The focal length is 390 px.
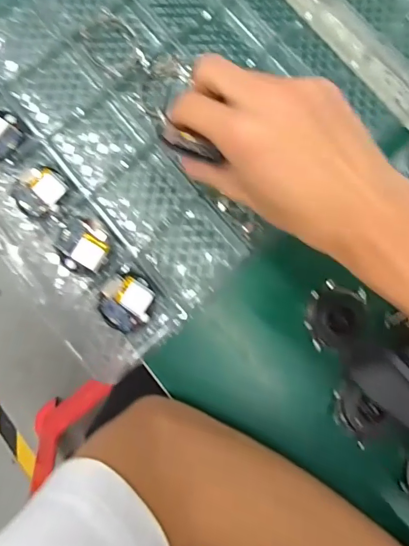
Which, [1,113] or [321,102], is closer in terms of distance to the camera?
[321,102]

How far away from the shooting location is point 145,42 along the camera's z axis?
11.95 inches

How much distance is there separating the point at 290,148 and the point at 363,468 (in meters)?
0.262

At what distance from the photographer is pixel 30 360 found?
0.990 m

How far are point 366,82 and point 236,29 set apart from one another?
125 millimetres

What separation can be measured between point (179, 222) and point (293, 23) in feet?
0.684

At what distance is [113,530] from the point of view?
0.217 meters

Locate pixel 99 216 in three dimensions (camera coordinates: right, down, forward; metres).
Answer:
(-0.083, -0.045, 0.296)

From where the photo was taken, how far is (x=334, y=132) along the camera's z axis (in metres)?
0.192

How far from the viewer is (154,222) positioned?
315 millimetres

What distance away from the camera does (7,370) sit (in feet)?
3.316

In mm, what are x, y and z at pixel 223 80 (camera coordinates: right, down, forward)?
(11, -103, 194)

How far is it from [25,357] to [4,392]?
10.2 cm

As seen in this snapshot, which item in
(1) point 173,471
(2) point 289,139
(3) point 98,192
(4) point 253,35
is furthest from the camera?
(4) point 253,35

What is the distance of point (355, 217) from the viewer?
201 millimetres

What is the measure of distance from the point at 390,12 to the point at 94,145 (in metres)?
0.297

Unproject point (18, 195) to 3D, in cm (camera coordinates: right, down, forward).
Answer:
(-14.7, -6.0, 28.3)

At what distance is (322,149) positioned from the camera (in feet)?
0.617

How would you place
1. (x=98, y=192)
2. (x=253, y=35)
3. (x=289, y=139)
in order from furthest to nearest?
(x=253, y=35) → (x=98, y=192) → (x=289, y=139)

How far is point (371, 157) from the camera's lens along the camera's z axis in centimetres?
20.5

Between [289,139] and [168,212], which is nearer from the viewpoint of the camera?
[289,139]

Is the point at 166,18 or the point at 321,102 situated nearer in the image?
the point at 321,102

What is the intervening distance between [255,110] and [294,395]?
0.800 ft
